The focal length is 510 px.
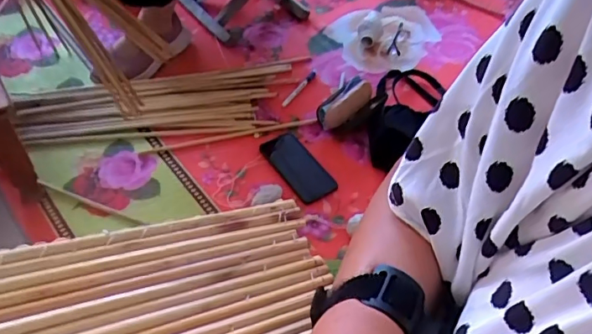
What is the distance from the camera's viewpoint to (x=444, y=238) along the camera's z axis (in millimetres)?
322

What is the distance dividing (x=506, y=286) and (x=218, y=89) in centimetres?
81.8

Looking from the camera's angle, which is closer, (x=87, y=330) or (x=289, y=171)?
(x=87, y=330)

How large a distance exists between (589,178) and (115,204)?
767 millimetres

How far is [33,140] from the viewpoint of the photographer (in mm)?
878

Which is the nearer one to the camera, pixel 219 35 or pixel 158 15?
pixel 158 15

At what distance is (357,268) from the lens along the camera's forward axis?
31.2 centimetres

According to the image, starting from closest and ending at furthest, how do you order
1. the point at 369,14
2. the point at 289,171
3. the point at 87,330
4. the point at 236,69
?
the point at 87,330, the point at 289,171, the point at 236,69, the point at 369,14

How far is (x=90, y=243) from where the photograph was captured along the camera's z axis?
295 millimetres

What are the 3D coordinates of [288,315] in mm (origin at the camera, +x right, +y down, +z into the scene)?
(-5, 95, 329)

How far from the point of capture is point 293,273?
348mm

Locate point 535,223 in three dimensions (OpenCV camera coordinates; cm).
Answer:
(12.0, 2.8, 25.5)

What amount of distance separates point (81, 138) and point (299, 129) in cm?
39.8

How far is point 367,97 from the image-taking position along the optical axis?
3.467ft

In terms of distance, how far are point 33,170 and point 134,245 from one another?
0.633 metres

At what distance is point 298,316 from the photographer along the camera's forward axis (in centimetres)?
33.1

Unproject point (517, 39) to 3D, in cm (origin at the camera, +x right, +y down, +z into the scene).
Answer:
(12.0, -6.9, 27.6)

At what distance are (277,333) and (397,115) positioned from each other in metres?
0.729

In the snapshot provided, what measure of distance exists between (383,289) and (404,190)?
0.250 ft

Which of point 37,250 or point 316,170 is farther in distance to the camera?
point 316,170

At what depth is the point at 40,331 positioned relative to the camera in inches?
10.16

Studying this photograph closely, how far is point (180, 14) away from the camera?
40.23 inches

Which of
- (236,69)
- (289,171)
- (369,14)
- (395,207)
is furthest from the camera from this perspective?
(369,14)
